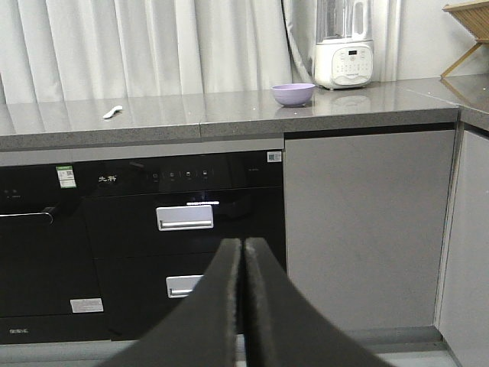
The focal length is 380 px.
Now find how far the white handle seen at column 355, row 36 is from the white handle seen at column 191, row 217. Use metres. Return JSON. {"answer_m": 0.886}
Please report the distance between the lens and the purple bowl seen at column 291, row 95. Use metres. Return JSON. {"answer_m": 1.121}
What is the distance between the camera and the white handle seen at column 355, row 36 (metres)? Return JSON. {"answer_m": 1.404}
